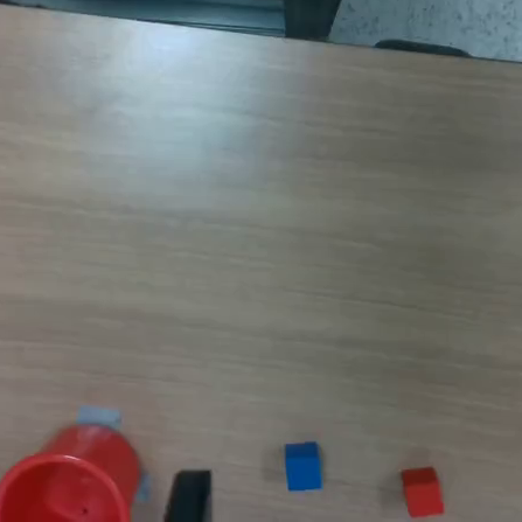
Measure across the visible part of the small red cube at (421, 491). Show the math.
Actual size ≈ 2.7 cm
Edge pixels: (404, 494), (441, 489)
Apparent size = √((441 - 404)² + (494 - 489)²) = 37 px
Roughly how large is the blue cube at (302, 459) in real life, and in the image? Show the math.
Actual size ≈ 3.3 cm
Edge pixels: (301, 444), (305, 489)
Apparent size = √((305 - 301)² + (489 - 444)²) = 45 px
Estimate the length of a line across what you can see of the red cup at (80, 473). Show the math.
Actual size ≈ 9.9 cm
Edge pixels: (6, 473), (141, 473)
Apparent size = 141 - 6 = 135 px
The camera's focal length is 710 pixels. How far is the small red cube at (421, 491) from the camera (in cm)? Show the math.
Distance = focal length · actual size / apparent size = 710 · 2.7 / 37 = 51.8 cm
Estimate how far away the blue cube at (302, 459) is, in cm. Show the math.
Distance = focal length · actual size / apparent size = 710 · 3.3 / 45 = 52.1 cm
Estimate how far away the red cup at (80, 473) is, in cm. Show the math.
Distance = focal length · actual size / apparent size = 710 · 9.9 / 135 = 52.1 cm
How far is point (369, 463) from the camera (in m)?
0.551
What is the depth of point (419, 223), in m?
0.523
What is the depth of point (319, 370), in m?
0.542
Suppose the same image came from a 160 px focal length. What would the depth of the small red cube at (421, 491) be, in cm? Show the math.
Distance = focal length · actual size / apparent size = 160 · 2.7 / 37 = 11.7 cm
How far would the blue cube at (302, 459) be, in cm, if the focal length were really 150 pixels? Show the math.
Distance = focal length · actual size / apparent size = 150 · 3.3 / 45 = 11.0 cm
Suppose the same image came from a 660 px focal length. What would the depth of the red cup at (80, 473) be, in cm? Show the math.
Distance = focal length · actual size / apparent size = 660 · 9.9 / 135 = 48.4 cm
